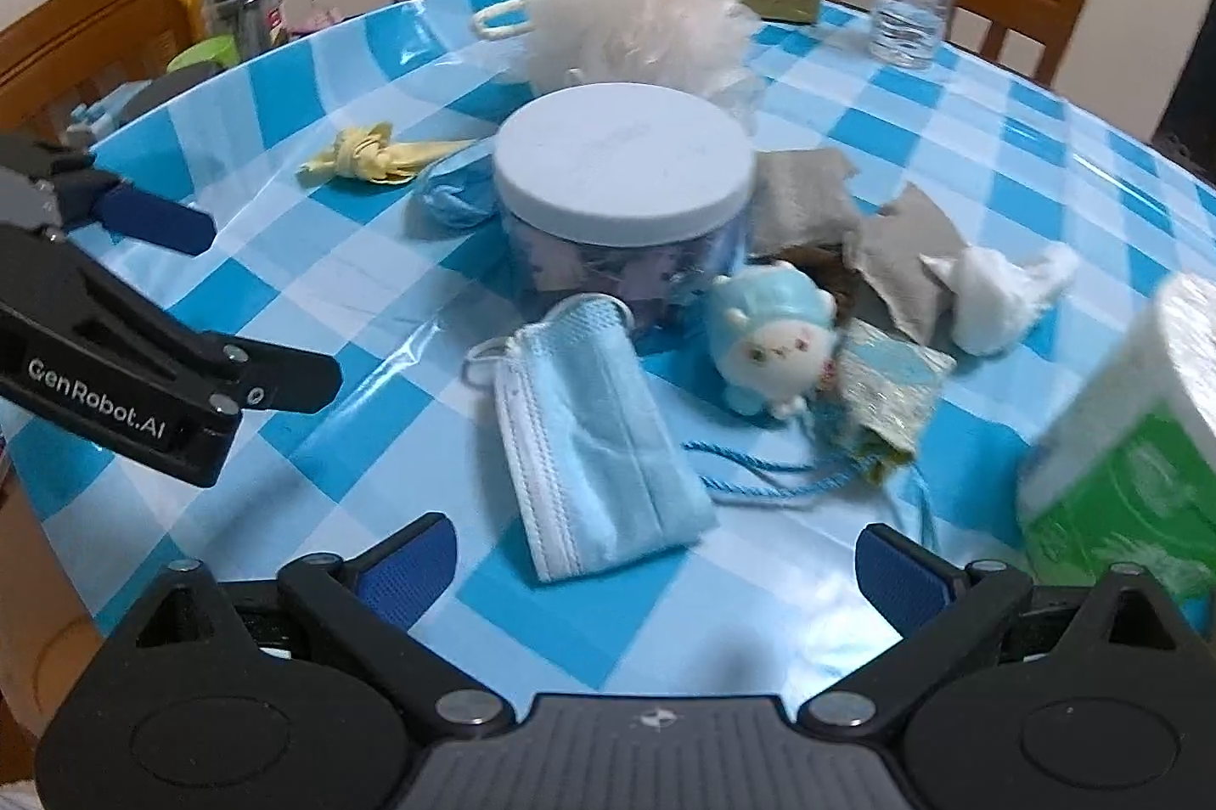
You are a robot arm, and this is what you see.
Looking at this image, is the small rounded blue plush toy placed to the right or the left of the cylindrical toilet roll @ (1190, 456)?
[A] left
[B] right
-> [A] left
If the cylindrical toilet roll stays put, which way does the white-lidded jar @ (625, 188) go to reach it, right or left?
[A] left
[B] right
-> [B] right
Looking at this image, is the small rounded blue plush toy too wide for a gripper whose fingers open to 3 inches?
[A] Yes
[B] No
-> [B] No
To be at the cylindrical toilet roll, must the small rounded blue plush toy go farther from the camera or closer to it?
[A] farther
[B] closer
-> [B] closer
